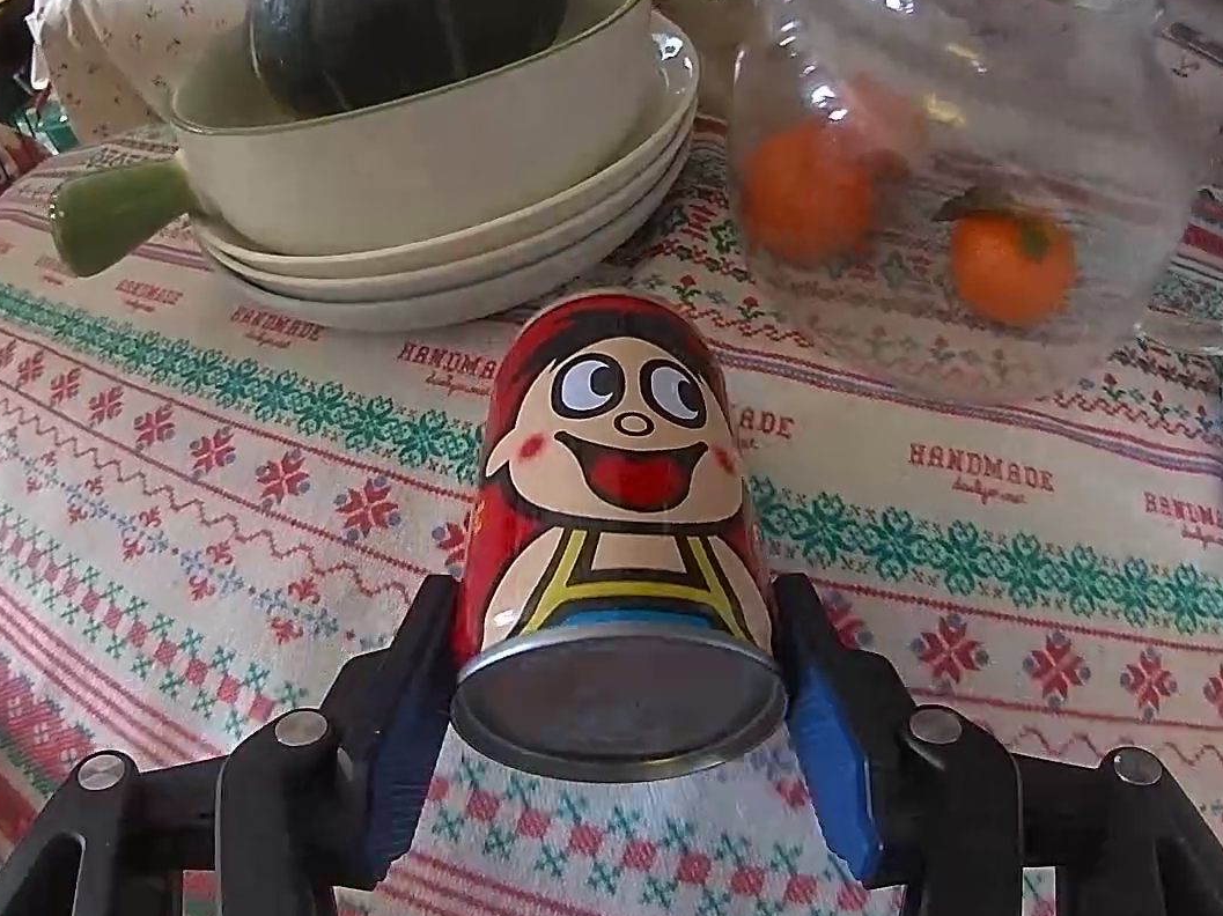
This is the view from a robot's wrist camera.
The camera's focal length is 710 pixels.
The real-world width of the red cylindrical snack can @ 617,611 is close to 4.3cm.
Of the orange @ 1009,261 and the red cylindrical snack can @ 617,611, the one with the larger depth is the orange.
